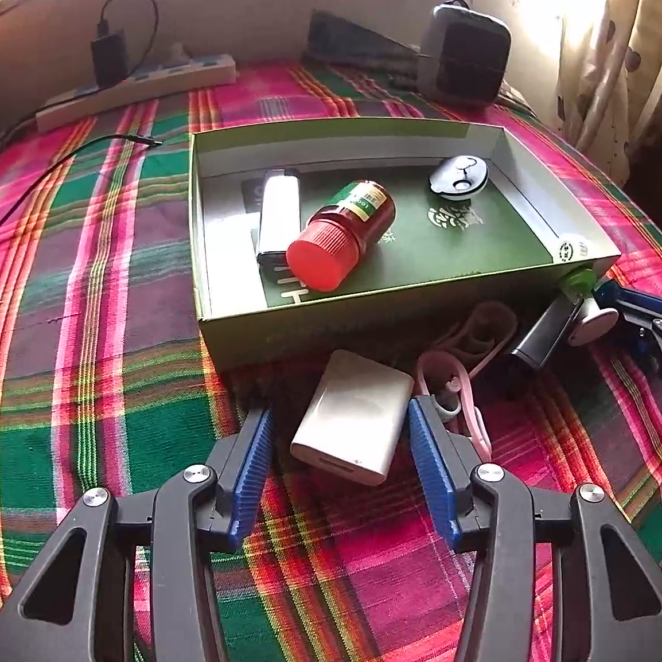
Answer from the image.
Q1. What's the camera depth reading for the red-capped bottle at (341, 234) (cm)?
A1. approx. 14.5 cm

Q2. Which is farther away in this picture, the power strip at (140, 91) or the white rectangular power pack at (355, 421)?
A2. the power strip

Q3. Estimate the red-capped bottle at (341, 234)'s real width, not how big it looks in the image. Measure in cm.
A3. approx. 2.9 cm

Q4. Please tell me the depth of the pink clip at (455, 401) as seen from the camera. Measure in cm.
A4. approx. 12.5 cm

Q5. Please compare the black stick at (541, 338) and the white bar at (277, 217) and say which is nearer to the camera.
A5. the black stick

